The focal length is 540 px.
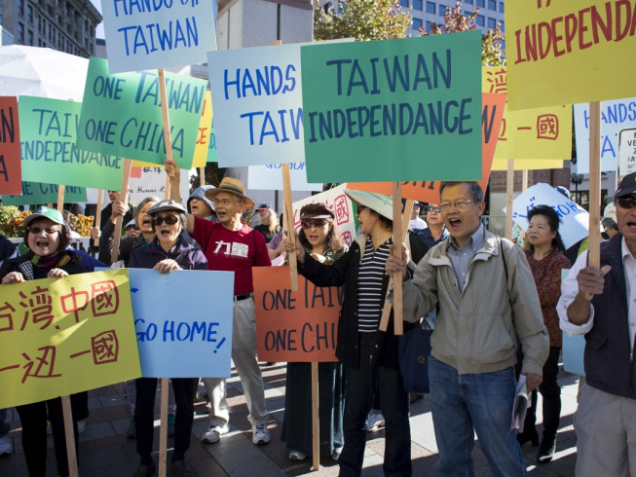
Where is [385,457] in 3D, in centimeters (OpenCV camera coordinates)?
(42, 135, 332)

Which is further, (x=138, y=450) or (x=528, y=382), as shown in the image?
(x=138, y=450)

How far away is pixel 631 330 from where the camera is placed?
2.35 meters

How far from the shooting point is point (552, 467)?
12.6ft

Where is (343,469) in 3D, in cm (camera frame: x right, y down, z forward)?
(16, 146, 339)

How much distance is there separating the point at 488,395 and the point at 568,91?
1524 millimetres

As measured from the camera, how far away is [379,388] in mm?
3327

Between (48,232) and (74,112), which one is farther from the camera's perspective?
(74,112)

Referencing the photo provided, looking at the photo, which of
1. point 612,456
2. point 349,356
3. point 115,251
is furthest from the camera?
point 115,251

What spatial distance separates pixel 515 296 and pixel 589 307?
38 cm

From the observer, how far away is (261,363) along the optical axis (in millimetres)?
6877

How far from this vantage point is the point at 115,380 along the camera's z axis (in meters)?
3.20

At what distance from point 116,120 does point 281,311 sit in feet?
6.77

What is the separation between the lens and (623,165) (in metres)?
5.46

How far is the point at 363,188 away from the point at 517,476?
202 centimetres

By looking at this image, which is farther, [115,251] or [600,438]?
[115,251]

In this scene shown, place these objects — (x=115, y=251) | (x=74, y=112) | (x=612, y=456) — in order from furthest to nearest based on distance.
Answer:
(x=74, y=112) > (x=115, y=251) > (x=612, y=456)

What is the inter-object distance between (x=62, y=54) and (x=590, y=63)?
11143mm

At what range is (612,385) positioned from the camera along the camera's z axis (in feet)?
7.78

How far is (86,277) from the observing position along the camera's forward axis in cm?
320

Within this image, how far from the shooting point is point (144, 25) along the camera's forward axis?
4227 mm

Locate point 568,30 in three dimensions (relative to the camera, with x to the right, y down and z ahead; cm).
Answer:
(120, -100, 257)

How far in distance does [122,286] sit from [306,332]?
135cm
